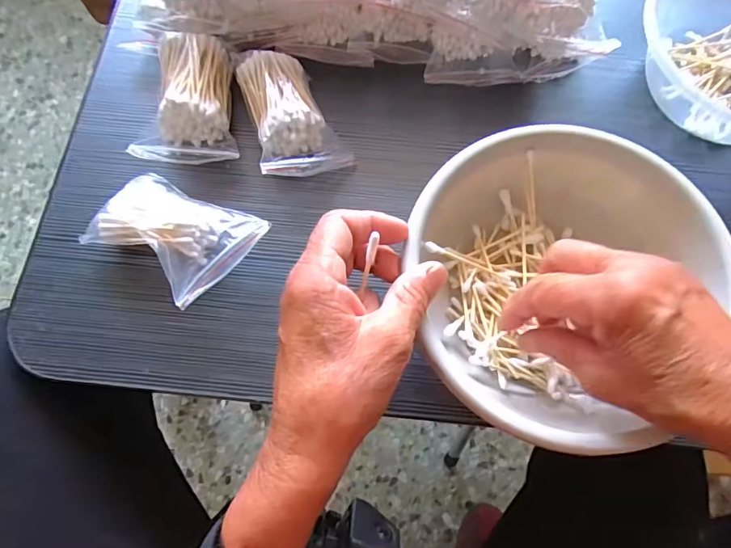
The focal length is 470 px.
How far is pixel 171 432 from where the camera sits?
0.752 metres

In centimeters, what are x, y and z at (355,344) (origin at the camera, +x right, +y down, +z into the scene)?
(-0.5, 3.2, 21.5)

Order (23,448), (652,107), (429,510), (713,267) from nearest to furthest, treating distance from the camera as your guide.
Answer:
(713,267), (23,448), (652,107), (429,510)

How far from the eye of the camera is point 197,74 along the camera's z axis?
344 mm

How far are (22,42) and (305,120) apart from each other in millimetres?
1022

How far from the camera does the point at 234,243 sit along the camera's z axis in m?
0.307

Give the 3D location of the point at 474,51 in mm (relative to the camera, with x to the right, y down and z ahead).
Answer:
(88, -181, 382)

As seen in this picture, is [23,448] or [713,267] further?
[23,448]

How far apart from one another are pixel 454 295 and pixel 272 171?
0.153 metres

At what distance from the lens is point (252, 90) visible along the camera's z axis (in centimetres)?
34.9

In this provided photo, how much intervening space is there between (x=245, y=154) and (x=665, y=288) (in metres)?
0.294

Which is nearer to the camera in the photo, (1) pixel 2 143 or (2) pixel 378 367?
(2) pixel 378 367

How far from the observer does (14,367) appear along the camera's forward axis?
31.3 cm

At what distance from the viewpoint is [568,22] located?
1.112 feet

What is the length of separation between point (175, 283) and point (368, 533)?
0.184 meters

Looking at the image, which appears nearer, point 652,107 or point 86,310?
point 86,310

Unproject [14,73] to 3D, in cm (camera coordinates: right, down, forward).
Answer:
(-73.2, -41.9, 97.8)

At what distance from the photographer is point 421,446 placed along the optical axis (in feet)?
2.505

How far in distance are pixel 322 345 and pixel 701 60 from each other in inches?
15.68

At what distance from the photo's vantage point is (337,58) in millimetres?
376

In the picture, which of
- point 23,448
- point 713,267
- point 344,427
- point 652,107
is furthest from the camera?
point 652,107

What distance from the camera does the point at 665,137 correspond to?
37.9 centimetres

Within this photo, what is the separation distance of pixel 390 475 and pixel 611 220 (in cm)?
57.4
